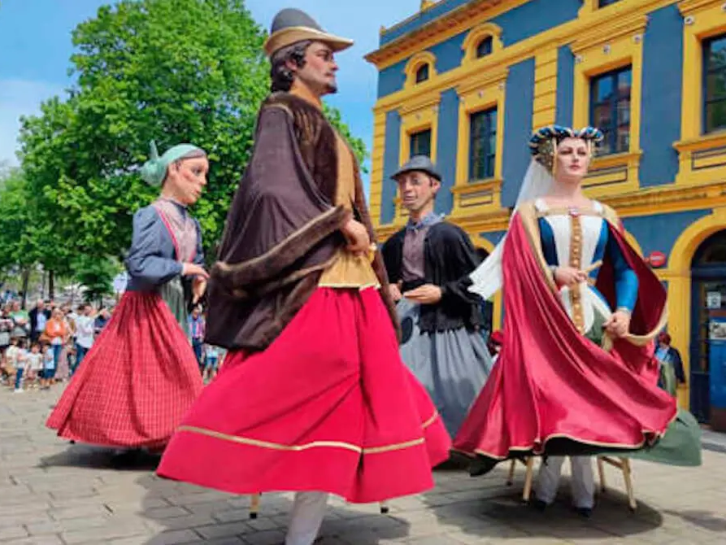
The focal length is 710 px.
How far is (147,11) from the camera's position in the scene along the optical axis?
22377 mm

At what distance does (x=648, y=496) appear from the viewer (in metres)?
4.94

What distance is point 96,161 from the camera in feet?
70.4

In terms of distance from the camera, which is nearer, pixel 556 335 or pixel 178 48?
pixel 556 335

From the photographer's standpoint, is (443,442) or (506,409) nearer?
(443,442)

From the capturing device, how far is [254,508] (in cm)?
373

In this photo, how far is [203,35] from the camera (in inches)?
842

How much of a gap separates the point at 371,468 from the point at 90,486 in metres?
2.44

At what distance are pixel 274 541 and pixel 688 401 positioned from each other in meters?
9.78

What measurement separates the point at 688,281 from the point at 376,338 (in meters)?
10.0

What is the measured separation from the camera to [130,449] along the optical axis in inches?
202

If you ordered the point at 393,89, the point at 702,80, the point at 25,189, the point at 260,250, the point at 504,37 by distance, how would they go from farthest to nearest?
the point at 25,189, the point at 393,89, the point at 504,37, the point at 702,80, the point at 260,250

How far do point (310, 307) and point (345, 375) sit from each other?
1.02 feet

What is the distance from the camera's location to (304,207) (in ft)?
9.79

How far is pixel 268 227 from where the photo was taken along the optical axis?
9.67 ft

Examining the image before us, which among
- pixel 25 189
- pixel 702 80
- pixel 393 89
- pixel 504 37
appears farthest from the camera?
pixel 25 189

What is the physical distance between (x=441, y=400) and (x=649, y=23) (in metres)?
9.73

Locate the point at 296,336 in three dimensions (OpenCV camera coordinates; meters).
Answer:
(-0.27, 0.26, 2.87)

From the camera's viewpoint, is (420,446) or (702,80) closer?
(420,446)

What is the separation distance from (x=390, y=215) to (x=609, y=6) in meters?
7.21

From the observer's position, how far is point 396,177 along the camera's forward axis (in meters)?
5.84

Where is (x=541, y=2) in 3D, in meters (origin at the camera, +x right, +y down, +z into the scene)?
(3.62, -5.48, 14.52)

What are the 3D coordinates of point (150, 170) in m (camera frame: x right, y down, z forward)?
(-1.62, -0.78, 5.44)
